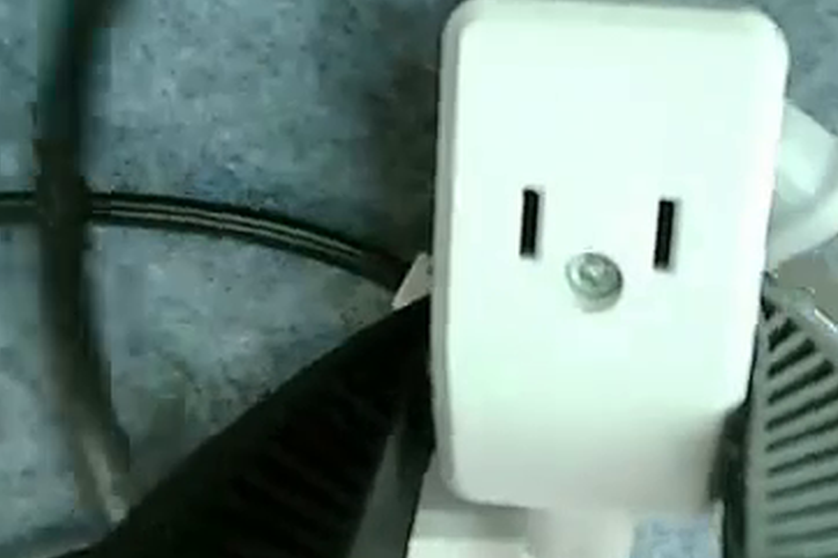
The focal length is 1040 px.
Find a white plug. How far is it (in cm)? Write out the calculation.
Position in the image: (607, 119)
Endpoints: (437, 272), (758, 294)
Size in the image = √((758 − 437)² + (294 − 272)²) = 322 px
True size ≈ 3.1 cm
Depth = focal length × true size / size in the image = 1040 × 3.1 / 322 = 10.0 cm
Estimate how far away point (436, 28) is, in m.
0.11
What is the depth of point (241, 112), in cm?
11.6
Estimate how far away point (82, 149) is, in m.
0.12
